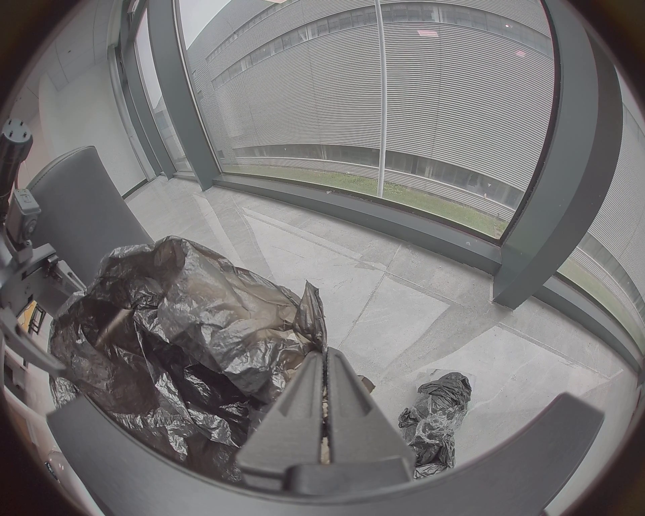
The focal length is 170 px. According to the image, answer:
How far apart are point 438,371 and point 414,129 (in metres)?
0.469

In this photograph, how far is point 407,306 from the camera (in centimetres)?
32.3

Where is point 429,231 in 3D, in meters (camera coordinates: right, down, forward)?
(0.265, -0.066, 0.391)

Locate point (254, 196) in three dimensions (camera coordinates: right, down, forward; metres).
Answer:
(-0.311, -0.281, 0.735)

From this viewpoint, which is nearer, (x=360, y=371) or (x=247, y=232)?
(x=360, y=371)

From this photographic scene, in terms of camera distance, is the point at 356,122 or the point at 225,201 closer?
the point at 356,122

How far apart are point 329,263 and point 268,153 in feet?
1.757

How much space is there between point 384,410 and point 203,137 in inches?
54.52

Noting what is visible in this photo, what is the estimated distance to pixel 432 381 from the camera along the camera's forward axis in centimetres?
19.0

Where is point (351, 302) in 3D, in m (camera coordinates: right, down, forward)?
(0.059, 0.090, 0.347)

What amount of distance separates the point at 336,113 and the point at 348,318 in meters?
0.500

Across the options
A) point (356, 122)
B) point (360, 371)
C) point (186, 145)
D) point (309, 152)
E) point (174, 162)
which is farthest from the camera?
point (174, 162)

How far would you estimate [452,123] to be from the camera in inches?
9.70

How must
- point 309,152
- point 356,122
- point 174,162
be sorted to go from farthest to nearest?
point 174,162 → point 309,152 → point 356,122

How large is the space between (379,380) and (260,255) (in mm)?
407

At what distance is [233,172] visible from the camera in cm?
87.4

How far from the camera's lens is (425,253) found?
1.334ft

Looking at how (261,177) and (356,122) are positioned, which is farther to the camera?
(261,177)

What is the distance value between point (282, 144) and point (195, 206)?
62.6cm

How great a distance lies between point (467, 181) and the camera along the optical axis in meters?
0.307

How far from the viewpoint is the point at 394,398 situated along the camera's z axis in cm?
21.8

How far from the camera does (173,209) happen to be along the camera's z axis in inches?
34.04

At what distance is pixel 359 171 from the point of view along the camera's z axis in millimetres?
470
